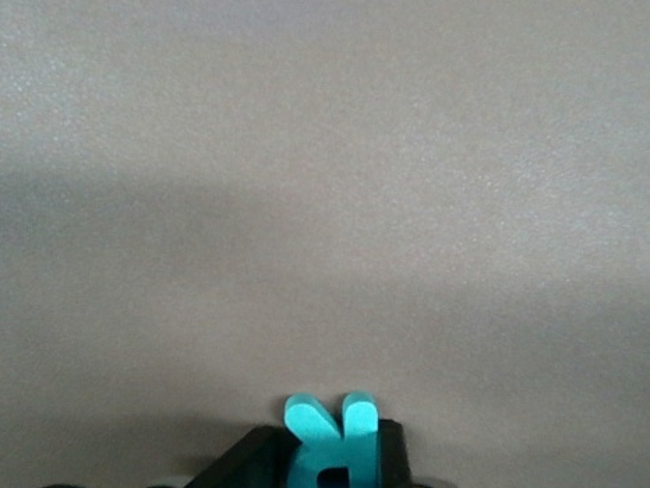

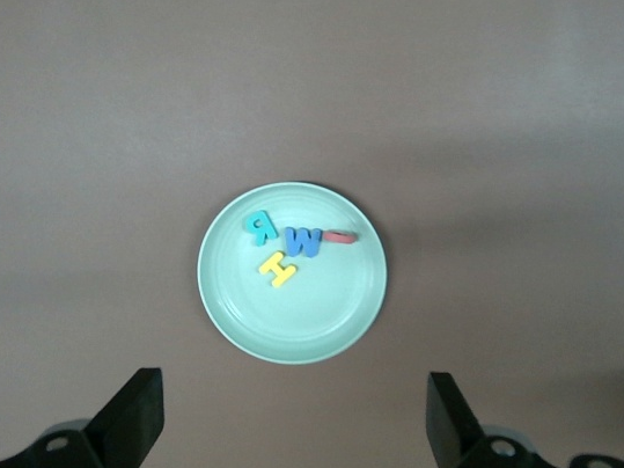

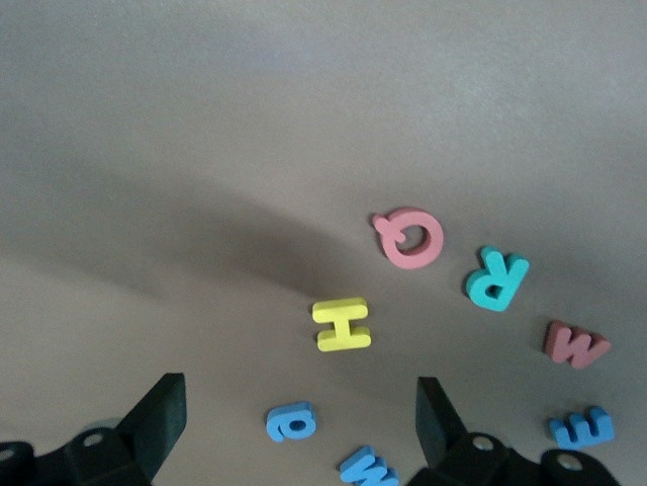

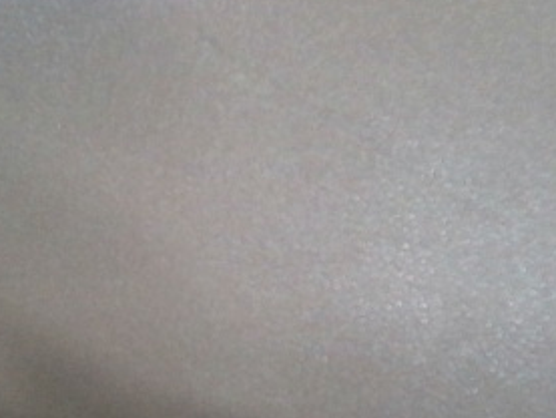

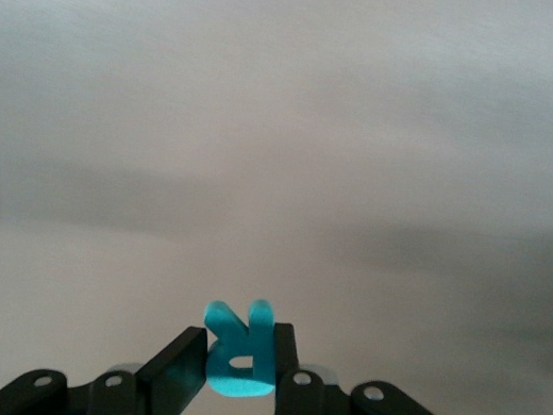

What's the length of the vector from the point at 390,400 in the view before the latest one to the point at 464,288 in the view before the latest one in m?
0.024 meters.
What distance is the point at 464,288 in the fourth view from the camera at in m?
0.142 meters.
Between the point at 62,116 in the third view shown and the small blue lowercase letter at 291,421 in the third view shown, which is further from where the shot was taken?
The small blue lowercase letter at 291,421 in the third view shown.
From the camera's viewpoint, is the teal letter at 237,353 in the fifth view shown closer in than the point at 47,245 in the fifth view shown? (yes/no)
Yes.
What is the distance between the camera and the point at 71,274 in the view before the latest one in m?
0.132 meters.
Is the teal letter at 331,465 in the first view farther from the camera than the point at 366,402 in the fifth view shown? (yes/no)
Yes.
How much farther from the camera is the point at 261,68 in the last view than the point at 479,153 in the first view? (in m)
0.105 meters.
